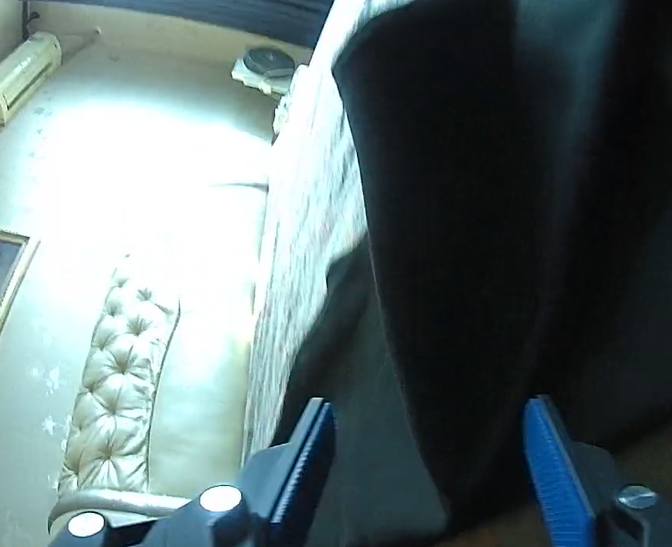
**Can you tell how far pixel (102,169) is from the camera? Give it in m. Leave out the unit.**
2.20

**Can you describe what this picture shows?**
A gripper with blue-lined jaws is held close to dark cloth on a light patterned surface, in a sideways view of a room with a pale wall, a padded cream headboard, and part of a picture frame.

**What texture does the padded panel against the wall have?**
Tufted, with buttoned diamond-like folds

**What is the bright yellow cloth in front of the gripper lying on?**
The cloth is black, not yellow; it's on a patterned, light grey surface

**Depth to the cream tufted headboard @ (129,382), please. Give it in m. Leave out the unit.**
1.35

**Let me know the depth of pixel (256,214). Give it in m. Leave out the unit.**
1.80

